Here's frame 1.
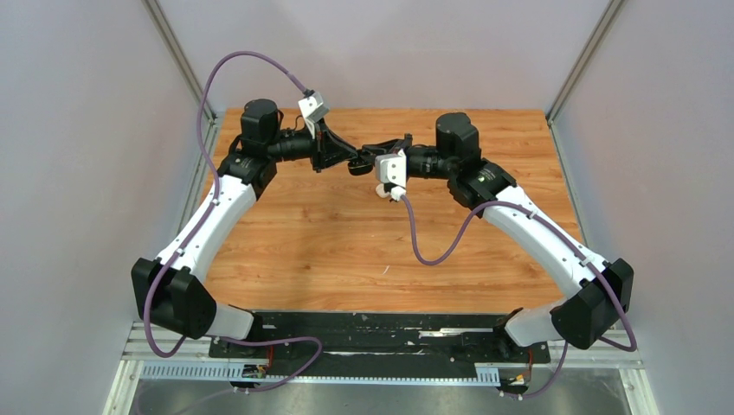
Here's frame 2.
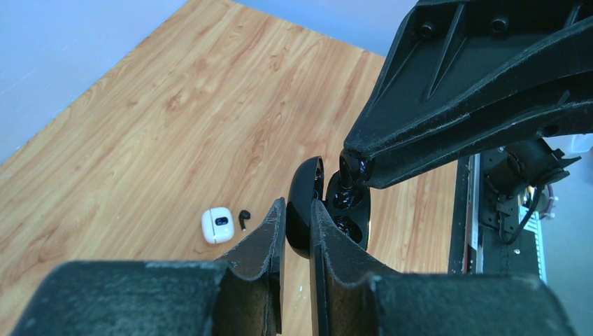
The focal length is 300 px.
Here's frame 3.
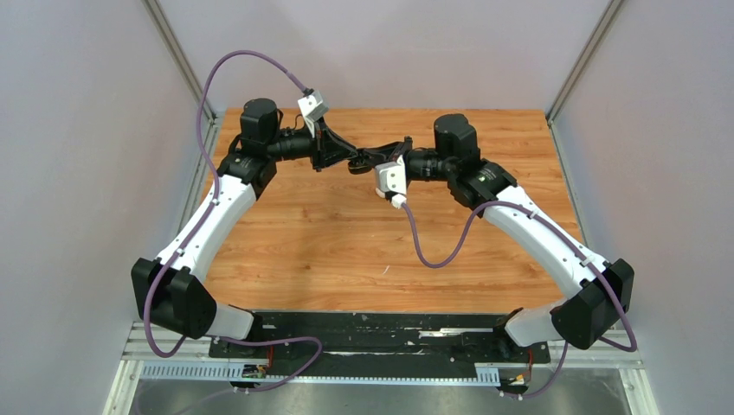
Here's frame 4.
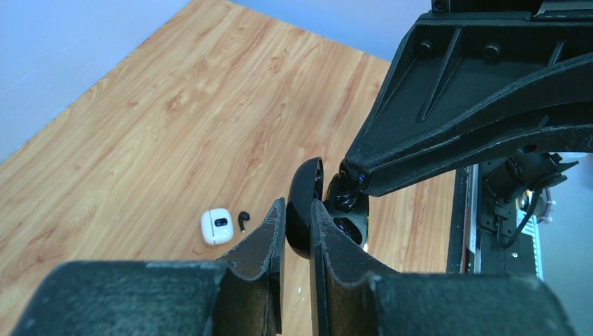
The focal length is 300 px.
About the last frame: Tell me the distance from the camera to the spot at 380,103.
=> roughly 0.144 meters
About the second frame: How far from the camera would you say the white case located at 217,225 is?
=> roughly 0.439 meters
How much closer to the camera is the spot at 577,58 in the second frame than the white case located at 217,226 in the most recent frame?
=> 0.338 meters
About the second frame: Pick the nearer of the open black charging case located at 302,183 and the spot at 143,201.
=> the open black charging case located at 302,183
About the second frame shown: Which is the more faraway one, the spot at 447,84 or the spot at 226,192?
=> the spot at 226,192
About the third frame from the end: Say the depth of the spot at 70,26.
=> roughly 0.481 meters
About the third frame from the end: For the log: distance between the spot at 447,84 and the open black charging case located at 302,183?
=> roughly 0.077 meters
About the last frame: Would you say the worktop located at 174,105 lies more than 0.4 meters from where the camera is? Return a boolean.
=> true
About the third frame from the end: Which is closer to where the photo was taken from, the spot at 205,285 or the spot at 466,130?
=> the spot at 205,285
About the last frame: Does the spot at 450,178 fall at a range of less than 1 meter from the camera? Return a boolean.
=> true
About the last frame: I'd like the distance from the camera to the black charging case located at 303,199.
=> roughly 0.142 meters
